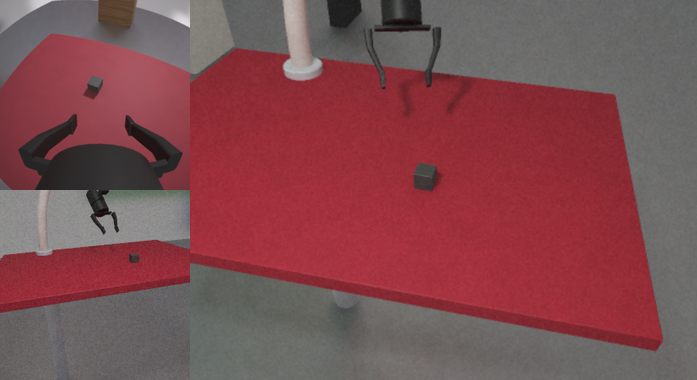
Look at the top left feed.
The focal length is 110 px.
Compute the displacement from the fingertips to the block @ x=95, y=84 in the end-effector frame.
Left 1 in, then up 2 in, then forward 6 in

